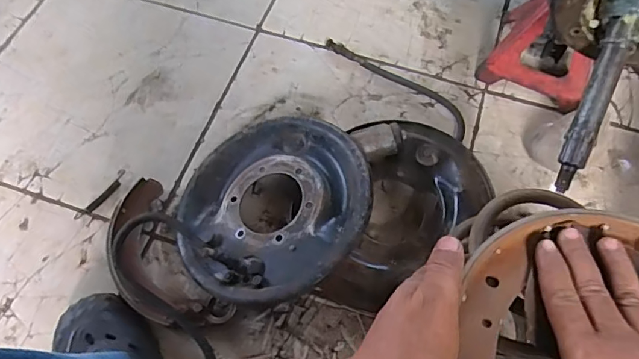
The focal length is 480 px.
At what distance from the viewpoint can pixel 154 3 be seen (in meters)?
0.864

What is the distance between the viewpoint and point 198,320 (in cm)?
61.7

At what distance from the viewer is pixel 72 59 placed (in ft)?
2.675

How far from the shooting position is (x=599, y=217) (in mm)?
355

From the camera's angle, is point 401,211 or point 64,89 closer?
point 401,211

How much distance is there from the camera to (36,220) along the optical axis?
0.706m

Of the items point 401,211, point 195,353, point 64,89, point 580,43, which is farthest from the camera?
point 64,89

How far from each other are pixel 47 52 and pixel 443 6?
691mm

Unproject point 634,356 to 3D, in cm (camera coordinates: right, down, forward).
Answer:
(18.0, 10.1, 27.7)

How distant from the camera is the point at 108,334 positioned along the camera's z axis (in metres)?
0.570

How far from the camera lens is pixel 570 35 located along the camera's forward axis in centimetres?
51.3

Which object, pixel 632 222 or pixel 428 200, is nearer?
pixel 632 222

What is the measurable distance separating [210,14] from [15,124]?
0.367 m

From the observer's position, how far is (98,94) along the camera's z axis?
783mm

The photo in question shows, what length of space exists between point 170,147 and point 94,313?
0.266 metres

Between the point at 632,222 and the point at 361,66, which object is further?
the point at 361,66

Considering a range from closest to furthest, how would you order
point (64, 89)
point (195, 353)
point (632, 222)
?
1. point (632, 222)
2. point (195, 353)
3. point (64, 89)

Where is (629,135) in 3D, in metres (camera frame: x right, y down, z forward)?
(0.489, -0.069, 0.762)

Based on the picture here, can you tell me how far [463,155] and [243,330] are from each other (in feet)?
1.265

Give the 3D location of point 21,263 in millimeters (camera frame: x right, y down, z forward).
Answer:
(-416, 117, 675)

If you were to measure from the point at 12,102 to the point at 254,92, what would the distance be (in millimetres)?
388

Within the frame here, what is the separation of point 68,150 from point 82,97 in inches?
3.71

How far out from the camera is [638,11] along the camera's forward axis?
0.461 metres
